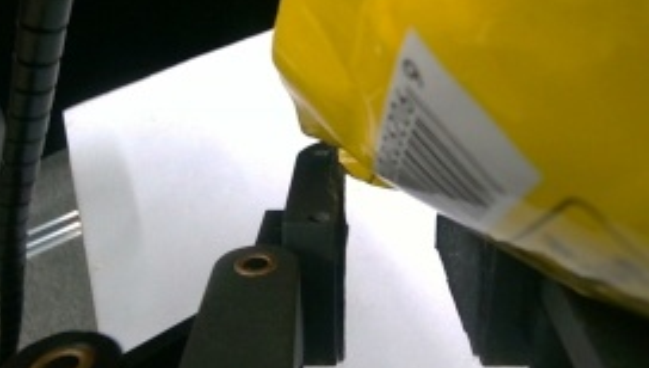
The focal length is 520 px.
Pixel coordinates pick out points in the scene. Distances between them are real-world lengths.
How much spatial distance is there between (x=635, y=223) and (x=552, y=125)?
0.059 ft

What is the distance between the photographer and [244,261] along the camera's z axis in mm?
75

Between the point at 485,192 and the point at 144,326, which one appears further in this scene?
the point at 144,326

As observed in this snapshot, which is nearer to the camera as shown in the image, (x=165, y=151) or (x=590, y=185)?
(x=590, y=185)

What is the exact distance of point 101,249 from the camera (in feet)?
0.982

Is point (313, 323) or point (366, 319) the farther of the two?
point (366, 319)

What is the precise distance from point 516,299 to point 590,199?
0.112 ft

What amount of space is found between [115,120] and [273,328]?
0.344 meters

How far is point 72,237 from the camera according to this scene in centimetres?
117.6

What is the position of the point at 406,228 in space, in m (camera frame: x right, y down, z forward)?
(0.043, 0.023, 0.270)

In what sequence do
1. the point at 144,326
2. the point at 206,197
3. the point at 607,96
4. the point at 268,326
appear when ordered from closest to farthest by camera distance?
the point at 607,96
the point at 268,326
the point at 144,326
the point at 206,197

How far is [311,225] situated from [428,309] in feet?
0.579

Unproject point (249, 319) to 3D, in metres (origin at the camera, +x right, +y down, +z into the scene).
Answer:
(-0.009, 0.016, 0.064)

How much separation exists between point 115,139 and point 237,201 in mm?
114

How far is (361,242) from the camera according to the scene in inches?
10.62

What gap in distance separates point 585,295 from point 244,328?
43 millimetres

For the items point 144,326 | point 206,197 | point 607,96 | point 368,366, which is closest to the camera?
point 607,96

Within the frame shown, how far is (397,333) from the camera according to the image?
235 mm

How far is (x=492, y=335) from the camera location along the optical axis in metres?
0.081

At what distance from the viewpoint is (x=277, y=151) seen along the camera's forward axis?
32.1 centimetres

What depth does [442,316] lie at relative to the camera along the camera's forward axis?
0.776 feet

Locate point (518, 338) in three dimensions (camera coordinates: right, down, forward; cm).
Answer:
(3.0, 2.4, 8.0)

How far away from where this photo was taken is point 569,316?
0.214ft
